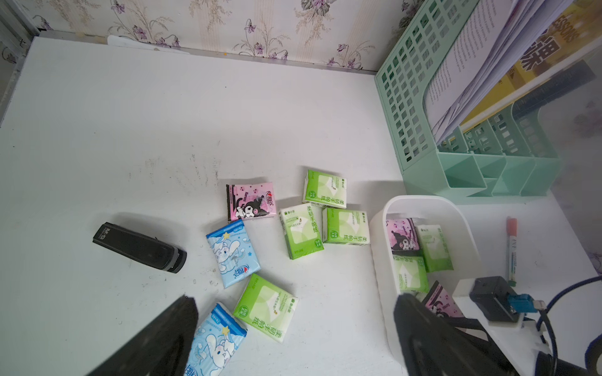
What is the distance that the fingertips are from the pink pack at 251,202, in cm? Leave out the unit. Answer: 24.1
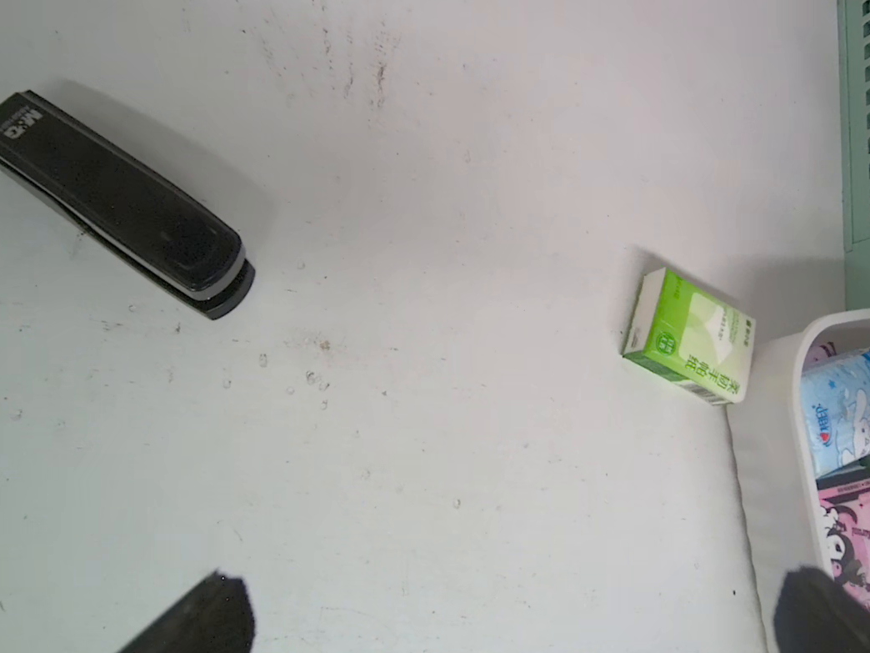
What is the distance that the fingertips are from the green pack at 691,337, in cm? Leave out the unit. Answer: 25.2
